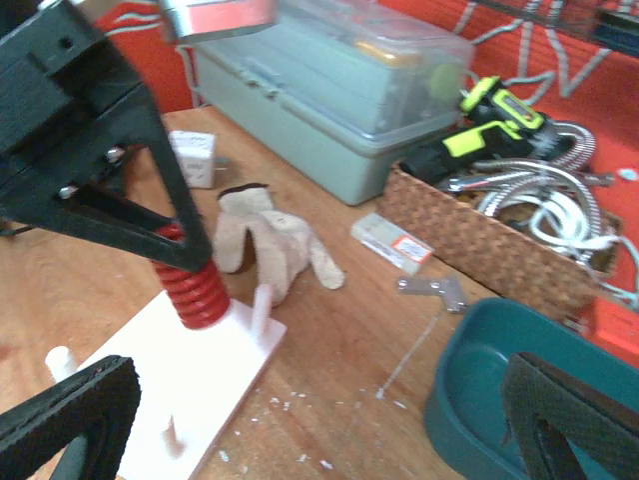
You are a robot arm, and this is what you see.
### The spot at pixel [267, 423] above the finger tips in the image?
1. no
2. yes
1

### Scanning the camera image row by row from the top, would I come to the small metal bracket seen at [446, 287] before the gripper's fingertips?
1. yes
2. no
1

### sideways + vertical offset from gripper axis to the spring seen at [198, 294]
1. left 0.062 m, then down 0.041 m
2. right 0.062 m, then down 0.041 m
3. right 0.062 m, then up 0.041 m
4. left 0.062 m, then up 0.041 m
1

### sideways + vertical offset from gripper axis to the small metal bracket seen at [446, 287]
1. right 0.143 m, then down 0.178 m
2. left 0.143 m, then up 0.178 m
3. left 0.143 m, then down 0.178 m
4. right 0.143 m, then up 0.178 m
1

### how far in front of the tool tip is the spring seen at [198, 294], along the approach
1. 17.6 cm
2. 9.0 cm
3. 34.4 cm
2

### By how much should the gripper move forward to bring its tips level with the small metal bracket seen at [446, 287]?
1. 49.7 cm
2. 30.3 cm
2

